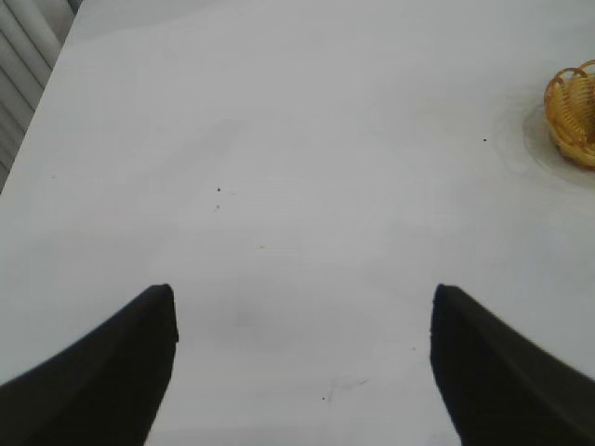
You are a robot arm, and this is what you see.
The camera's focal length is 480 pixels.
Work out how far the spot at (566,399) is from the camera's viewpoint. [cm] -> 7.3
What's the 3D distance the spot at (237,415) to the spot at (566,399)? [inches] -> 11.4
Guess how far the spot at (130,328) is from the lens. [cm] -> 9.6
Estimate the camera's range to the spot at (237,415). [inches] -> 12.8
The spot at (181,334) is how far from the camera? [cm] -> 36.0
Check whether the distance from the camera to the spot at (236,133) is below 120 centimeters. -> Yes
